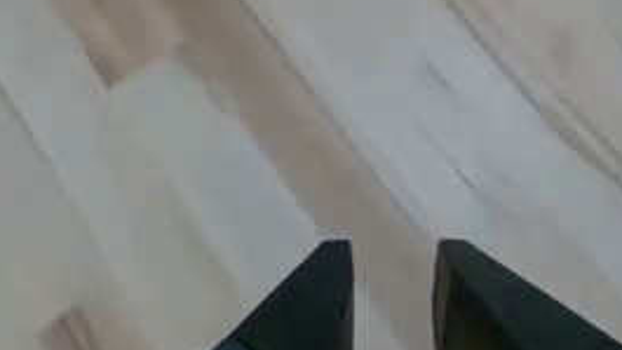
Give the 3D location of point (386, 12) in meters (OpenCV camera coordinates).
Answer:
(0.037, -0.079, 0.367)

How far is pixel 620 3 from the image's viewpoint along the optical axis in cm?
35.1

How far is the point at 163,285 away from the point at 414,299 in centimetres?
11.4

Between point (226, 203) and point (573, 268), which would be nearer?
point (573, 268)

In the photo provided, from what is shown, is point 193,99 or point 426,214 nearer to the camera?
point 426,214

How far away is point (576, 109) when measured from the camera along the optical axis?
34.2cm

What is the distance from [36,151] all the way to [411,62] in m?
0.19

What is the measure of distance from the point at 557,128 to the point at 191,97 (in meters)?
0.17

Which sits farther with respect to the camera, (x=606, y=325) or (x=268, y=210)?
(x=268, y=210)

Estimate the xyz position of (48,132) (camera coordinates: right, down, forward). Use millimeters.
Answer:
(-130, -21, 377)

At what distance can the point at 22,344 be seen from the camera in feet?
1.16

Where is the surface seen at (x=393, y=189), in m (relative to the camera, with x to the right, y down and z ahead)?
(0.037, 0.006, 0.345)

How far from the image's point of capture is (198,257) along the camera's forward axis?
1.149ft

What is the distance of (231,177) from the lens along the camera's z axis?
35.7 centimetres

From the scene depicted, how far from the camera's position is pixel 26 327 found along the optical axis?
0.35 m

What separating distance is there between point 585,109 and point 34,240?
26.5 cm

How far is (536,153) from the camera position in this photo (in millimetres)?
340

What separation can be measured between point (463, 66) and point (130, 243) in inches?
6.96

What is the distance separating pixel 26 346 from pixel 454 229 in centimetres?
20.2

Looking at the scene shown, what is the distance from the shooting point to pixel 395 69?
1.177 feet

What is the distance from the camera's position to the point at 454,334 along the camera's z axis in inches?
3.62
